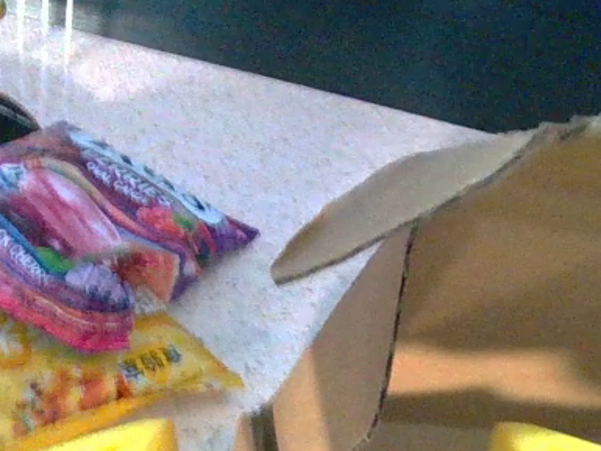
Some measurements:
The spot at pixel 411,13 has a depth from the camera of 20.4 in.
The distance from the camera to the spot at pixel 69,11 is 19.7 in.
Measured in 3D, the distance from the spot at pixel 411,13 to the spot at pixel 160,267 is 13.9 in.
